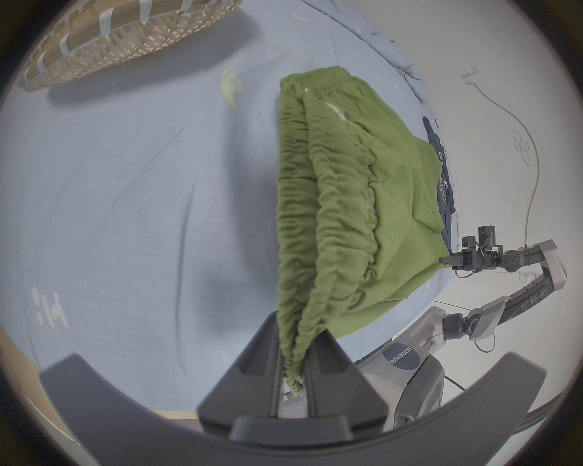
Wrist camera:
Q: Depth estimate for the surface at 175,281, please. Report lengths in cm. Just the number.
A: 8.5
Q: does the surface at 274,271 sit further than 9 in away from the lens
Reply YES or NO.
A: NO
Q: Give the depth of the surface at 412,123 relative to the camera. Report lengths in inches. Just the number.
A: 13.8
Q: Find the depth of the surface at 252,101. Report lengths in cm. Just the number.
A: 11.4
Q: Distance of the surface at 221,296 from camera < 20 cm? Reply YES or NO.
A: YES
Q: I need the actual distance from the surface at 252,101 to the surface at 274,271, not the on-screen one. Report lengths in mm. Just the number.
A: 151
